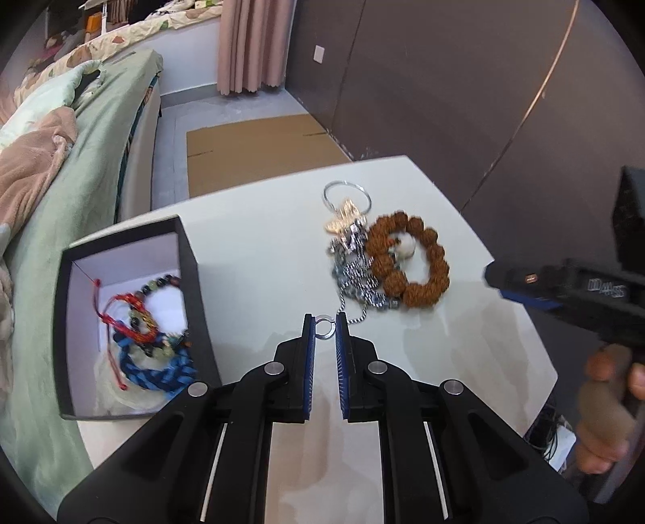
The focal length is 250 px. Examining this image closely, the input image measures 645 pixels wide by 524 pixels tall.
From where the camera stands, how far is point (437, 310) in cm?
20.3

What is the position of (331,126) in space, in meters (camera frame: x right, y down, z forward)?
(0.042, -0.650, 1.097)

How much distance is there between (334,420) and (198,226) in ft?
0.642

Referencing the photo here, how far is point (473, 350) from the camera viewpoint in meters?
0.185

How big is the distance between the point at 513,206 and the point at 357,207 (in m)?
0.499

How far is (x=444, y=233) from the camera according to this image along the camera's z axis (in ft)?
0.831

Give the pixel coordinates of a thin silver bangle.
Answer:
(347, 198)

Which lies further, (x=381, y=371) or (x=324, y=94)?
(x=324, y=94)

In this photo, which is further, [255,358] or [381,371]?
[255,358]

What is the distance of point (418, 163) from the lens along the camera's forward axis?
0.723 m

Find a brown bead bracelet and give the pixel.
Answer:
(411, 262)

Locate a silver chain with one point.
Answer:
[357, 278]

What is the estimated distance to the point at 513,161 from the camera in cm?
43.3

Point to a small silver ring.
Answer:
[325, 327]

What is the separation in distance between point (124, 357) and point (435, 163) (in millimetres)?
809

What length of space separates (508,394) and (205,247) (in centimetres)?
31.7

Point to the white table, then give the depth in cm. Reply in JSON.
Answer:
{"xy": [262, 250], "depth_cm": 20.5}

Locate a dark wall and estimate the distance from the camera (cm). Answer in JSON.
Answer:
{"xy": [444, 81], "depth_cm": 50.9}

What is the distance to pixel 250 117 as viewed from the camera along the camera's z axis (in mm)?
1144

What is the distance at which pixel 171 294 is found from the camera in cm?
16.6

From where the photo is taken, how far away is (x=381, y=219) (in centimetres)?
22.6

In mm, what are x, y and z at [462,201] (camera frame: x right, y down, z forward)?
(399, -164, 617)

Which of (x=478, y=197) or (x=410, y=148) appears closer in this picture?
(x=478, y=197)
